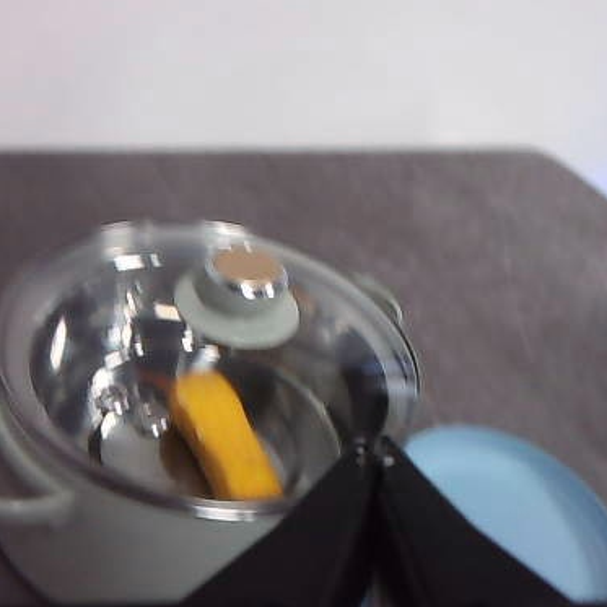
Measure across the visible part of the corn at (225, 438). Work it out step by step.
True size ≈ 3.6 cm
Edges: (195, 453), (249, 427)
Apparent size = sqrt((249 - 195)^2 + (453 - 427)^2) = 60 px
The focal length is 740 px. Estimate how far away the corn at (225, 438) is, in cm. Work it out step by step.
Distance from the camera = focal length * true size / apparent size = 740 * 3.6 / 60 = 44.4 cm
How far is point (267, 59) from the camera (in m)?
0.877
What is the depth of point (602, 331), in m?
0.830
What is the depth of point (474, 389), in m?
0.684
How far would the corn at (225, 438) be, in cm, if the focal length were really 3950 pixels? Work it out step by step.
Distance from the camera = focal length * true size / apparent size = 3950 * 3.6 / 60 = 237.0 cm
